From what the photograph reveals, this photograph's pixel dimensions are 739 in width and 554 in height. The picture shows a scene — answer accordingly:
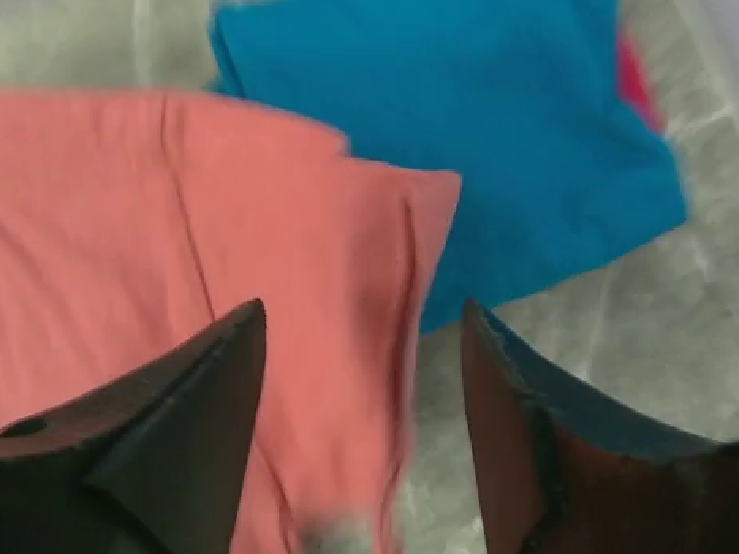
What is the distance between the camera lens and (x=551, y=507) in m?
0.071

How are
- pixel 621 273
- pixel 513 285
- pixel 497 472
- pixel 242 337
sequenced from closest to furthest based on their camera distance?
pixel 497 472 → pixel 242 337 → pixel 513 285 → pixel 621 273

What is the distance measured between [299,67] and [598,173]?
0.549ft

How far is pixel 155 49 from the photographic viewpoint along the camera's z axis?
391 mm

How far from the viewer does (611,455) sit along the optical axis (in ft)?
0.202

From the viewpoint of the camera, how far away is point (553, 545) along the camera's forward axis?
72 mm

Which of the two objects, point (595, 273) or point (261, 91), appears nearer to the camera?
point (261, 91)

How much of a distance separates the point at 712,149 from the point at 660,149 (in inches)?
3.63

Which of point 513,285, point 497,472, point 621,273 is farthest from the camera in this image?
point 621,273

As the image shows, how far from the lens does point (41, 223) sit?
352 mm

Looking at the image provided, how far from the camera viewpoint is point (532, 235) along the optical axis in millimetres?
314

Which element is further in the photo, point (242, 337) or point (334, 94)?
point (334, 94)

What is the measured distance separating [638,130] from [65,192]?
31.5 centimetres

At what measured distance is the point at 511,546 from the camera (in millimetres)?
94

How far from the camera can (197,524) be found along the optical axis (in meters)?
0.101

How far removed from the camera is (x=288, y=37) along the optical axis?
331 millimetres

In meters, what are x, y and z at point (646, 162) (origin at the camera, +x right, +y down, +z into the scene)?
(0.144, -0.060, 0.316)

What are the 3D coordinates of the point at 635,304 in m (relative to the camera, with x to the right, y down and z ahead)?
(0.160, 0.016, 0.371)

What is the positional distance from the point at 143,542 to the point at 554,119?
0.970 ft

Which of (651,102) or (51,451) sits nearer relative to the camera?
(51,451)

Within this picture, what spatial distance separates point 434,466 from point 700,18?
0.358 meters

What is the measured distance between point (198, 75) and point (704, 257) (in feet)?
1.096

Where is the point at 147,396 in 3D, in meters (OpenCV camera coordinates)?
(-0.032, 0.017, 0.090)
